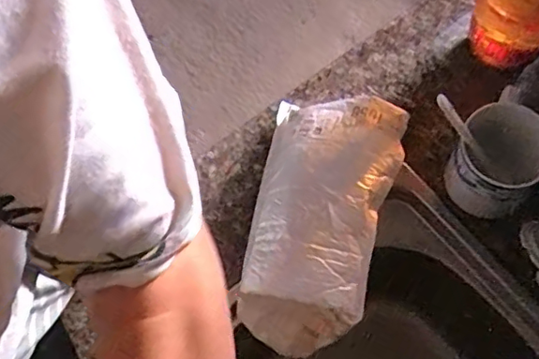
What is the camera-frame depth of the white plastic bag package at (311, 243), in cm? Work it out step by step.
Edge pixels: (350, 97), (286, 356)
Physical span across the line of sight ≈ 24.5 cm
Span in pixels = √((350 - 286)² + (356 - 97)²) = 267 px
Focal length ≈ 560 px
Distance = focal length · physical span / span in pixels = 560 · 24.5 / 267 = 51.4 cm
